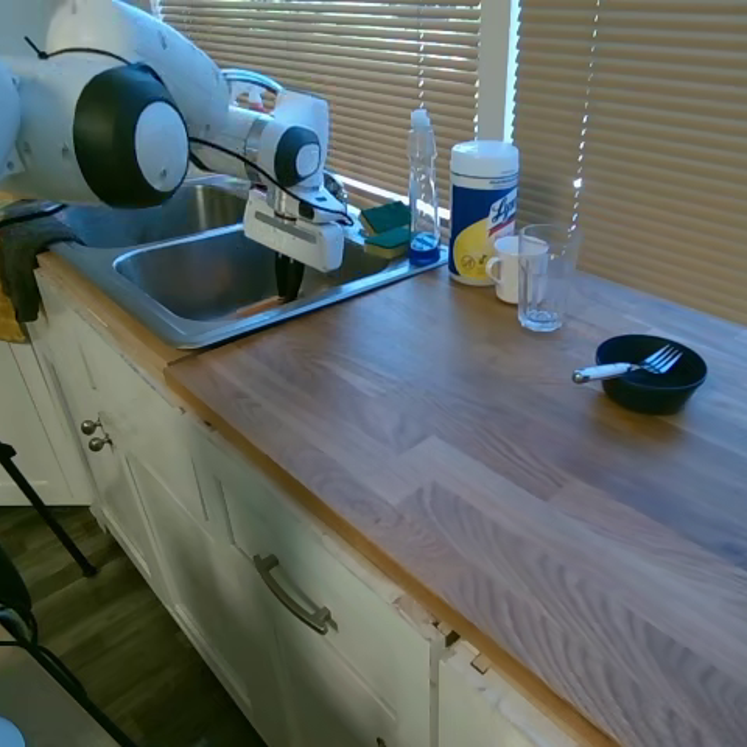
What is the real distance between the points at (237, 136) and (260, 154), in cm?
4.1
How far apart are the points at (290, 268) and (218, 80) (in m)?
0.419
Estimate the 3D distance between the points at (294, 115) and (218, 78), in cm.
24.0
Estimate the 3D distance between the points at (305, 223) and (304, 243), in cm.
3.9
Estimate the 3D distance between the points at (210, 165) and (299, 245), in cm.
17.8
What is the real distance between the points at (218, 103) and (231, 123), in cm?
21.4
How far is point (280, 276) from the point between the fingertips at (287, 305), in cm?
5.5
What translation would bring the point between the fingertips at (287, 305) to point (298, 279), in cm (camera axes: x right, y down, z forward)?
2.6, -4.1, -3.3
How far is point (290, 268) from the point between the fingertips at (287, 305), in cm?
7.7
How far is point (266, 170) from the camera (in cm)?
82.0
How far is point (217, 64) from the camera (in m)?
0.614
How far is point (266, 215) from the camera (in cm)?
99.9
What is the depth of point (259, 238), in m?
1.024
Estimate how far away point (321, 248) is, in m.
0.939
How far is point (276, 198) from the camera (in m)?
0.933
